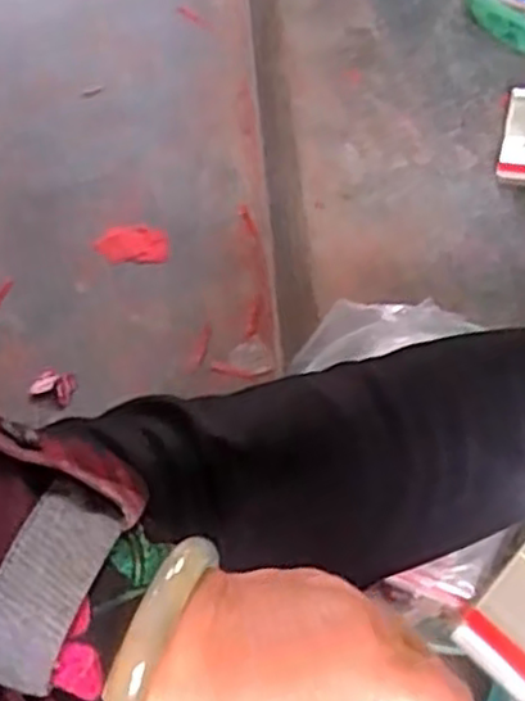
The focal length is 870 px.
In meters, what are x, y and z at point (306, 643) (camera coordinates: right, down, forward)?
(0.014, 0.094, 0.284)

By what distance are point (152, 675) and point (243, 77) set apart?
95.1cm

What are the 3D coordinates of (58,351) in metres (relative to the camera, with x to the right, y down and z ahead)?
(-0.218, 0.000, 0.924)

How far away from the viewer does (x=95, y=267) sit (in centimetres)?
96.3

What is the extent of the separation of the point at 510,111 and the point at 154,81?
1.535 feet

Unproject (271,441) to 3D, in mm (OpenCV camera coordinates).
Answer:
(5, 48, 467)

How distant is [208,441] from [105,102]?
2.396 ft

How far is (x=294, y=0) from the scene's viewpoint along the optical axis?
2.979 feet

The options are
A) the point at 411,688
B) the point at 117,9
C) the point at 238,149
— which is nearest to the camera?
the point at 411,688

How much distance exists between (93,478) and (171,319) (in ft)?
2.103

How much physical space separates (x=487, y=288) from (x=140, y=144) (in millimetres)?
484

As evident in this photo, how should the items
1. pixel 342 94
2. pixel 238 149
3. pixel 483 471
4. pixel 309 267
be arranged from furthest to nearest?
1. pixel 238 149
2. pixel 342 94
3. pixel 309 267
4. pixel 483 471

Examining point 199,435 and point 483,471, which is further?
point 483,471

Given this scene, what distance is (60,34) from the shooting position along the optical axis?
44.25 inches

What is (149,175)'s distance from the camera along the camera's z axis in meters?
1.020

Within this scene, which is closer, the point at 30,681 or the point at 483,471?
the point at 30,681

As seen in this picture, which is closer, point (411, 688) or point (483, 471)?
point (411, 688)

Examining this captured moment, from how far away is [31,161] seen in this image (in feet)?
3.332

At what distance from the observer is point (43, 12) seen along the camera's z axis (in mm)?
1146

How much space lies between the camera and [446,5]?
3.126ft

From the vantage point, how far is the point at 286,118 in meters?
0.877

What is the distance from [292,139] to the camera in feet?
2.830

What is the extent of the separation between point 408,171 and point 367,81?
123 millimetres
